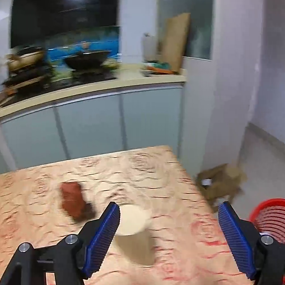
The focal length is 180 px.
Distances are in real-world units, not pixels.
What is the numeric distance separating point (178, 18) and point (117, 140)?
0.858 m

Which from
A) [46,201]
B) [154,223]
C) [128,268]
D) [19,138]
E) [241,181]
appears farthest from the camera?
[241,181]

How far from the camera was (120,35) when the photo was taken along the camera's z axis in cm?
122.5

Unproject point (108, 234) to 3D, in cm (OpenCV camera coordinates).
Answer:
(-2.2, 5.4, 9.3)

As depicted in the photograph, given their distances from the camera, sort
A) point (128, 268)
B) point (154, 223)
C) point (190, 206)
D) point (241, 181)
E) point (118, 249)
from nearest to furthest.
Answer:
1. point (128, 268)
2. point (118, 249)
3. point (154, 223)
4. point (190, 206)
5. point (241, 181)

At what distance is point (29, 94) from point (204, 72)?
99.2 cm

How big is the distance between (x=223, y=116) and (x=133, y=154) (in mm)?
626

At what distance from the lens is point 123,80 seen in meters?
0.895

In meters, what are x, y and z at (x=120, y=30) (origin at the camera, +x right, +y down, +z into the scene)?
(-0.203, -0.904, 1.204)

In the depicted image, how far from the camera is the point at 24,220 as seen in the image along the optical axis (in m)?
0.278

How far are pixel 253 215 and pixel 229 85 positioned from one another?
70.4cm

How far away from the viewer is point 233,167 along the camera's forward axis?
1.045 metres

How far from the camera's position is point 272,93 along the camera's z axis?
1617 mm

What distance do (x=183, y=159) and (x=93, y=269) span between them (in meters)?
1.170

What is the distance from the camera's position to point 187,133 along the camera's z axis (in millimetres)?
1079

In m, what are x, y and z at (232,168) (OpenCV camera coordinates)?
(0.597, 0.163, 1.046)

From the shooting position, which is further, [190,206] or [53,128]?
[53,128]

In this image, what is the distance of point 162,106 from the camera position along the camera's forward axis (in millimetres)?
1033

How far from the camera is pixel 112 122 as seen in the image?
98.4 cm

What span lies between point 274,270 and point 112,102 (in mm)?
956

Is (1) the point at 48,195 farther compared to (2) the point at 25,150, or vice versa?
(2) the point at 25,150

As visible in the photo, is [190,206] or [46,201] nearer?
[190,206]

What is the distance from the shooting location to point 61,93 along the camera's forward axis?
820mm
